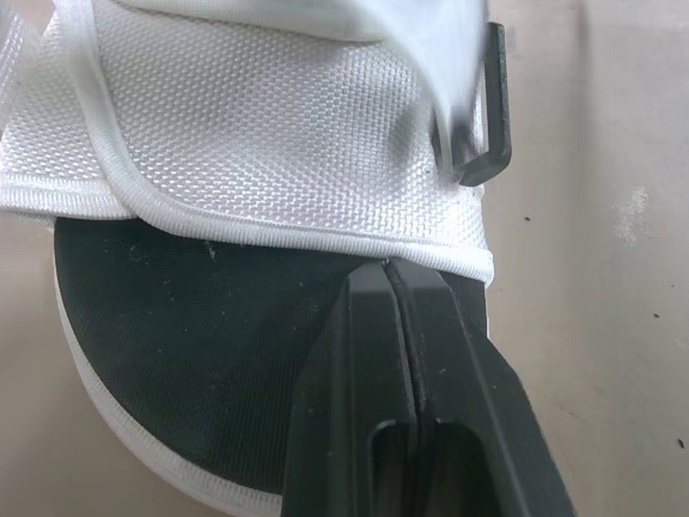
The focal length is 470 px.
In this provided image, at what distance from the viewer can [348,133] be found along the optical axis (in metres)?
0.10

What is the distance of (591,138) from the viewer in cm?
18.6

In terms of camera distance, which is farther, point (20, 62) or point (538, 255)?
point (538, 255)

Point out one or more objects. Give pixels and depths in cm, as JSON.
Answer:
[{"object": "footbed", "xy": [189, 353], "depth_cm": 8.9}]

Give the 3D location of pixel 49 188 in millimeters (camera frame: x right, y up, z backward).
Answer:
(-58, 14, -92)

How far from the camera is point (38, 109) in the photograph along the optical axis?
3.86 inches

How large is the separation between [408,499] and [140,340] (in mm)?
58

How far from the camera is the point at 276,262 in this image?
0.321ft

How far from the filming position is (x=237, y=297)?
9.6cm

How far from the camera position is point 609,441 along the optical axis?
0.361ft

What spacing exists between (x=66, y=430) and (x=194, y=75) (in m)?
0.08

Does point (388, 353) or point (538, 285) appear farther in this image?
point (538, 285)

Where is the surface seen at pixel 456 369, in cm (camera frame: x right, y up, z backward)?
(1.4, -1.4, -6.1)

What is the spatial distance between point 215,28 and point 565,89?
0.551 ft

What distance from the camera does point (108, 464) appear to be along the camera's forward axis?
0.10m

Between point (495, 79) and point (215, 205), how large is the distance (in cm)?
6.2

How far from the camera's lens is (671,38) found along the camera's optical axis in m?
0.24

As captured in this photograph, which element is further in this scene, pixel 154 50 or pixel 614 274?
pixel 614 274
